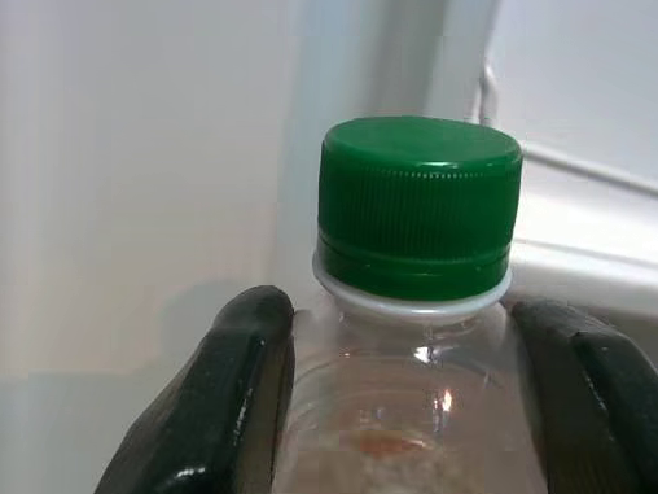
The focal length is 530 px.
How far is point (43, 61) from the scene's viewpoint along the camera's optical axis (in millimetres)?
150

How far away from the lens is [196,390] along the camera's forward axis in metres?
0.065

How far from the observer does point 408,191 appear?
67 mm

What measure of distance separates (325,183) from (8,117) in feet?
0.390

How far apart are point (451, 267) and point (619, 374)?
0.99 inches

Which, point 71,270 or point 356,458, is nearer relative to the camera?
point 356,458

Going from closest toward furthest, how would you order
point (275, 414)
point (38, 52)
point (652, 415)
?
point (652, 415) < point (275, 414) < point (38, 52)

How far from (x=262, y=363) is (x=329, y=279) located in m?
0.018

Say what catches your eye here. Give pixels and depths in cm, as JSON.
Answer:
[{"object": "green cap", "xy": [420, 204], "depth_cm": 6.8}]

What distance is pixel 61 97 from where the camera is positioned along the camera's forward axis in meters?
0.153

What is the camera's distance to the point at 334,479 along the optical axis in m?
0.097

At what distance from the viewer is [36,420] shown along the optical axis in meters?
0.184

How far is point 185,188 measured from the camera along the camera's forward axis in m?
0.165

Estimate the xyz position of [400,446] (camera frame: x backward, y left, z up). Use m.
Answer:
(-0.093, -0.013, -0.036)

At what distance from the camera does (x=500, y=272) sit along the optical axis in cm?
7.9

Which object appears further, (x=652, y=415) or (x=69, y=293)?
(x=69, y=293)

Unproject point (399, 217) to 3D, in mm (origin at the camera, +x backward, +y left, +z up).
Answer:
(-69, -9, 4)
